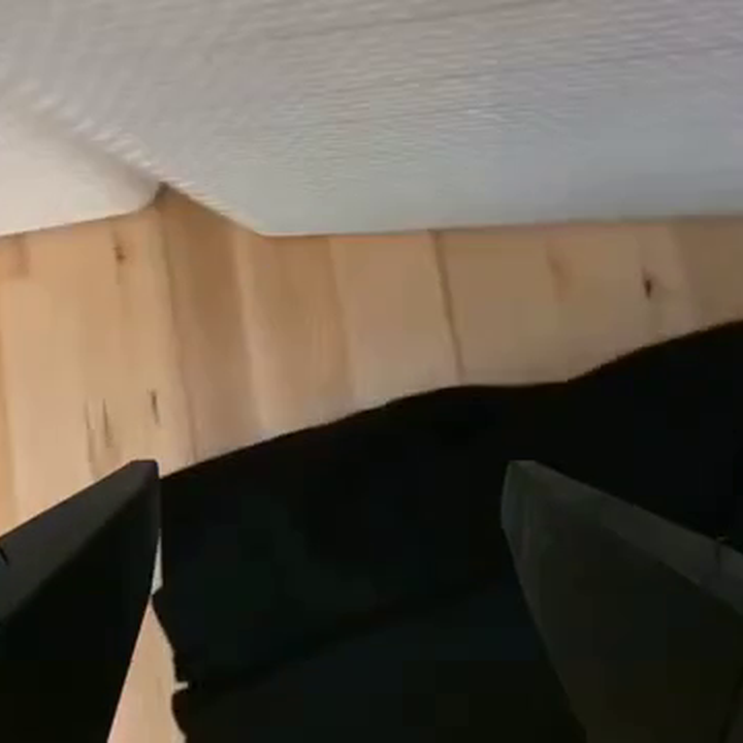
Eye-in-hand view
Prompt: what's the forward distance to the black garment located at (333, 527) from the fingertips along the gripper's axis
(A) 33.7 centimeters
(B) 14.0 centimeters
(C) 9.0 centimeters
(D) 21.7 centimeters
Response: B

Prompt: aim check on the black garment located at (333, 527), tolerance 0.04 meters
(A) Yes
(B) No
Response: B

